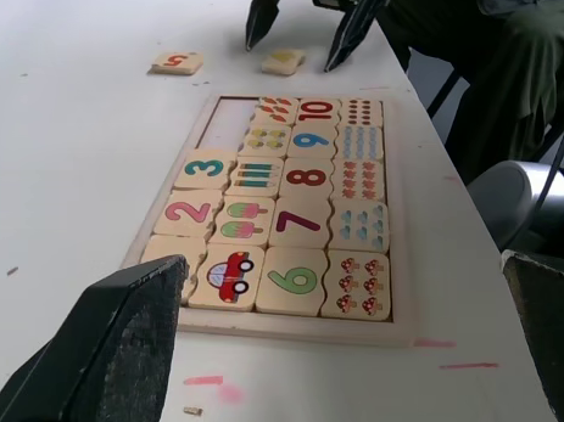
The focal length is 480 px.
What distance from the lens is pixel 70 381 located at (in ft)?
0.191

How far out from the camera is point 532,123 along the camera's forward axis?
0.867m

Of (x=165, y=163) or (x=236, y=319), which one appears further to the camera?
(x=165, y=163)

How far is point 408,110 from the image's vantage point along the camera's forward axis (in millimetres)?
328

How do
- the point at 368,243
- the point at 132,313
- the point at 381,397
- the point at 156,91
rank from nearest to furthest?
1. the point at 132,313
2. the point at 381,397
3. the point at 368,243
4. the point at 156,91

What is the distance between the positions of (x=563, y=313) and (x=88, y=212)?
23.1 centimetres

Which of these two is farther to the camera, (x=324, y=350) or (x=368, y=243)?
(x=368, y=243)

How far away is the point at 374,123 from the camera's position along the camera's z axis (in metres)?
0.305

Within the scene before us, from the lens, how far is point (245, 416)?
0.165m

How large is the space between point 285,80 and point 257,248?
18.7 cm

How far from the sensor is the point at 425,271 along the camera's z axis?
21.4 centimetres

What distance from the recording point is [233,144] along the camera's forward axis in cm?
29.7

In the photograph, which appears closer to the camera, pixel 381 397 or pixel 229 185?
pixel 381 397

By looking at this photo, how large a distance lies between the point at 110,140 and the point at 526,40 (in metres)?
0.790

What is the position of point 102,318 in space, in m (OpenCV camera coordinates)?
(-0.025, 0.015, 0.068)

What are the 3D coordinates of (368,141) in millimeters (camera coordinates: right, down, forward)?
(52, -41, 288)

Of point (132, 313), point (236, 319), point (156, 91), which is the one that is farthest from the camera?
point (156, 91)

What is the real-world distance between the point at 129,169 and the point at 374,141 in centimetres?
14.5

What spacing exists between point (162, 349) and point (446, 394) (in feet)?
0.401

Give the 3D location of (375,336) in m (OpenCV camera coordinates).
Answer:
(0.037, 0.049, 0.187)

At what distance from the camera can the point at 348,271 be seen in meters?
0.209

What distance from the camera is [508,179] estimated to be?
429 mm

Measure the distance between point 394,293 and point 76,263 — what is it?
14.5 centimetres
